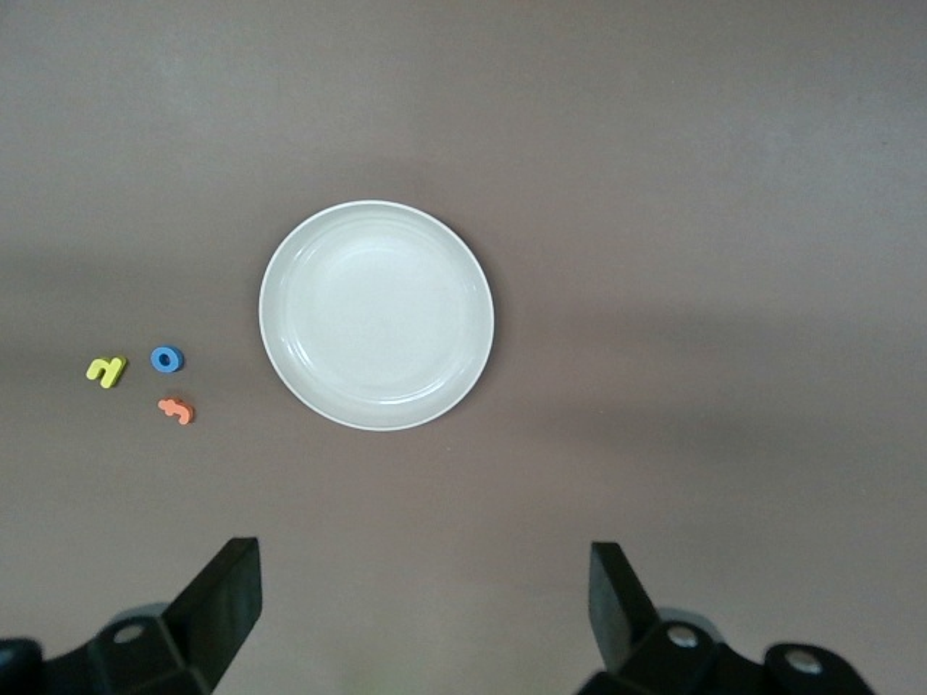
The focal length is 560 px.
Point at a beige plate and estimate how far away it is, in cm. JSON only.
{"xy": [377, 314], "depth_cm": 48.8}
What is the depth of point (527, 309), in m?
0.489
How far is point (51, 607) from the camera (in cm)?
59.2
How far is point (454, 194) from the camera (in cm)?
46.4
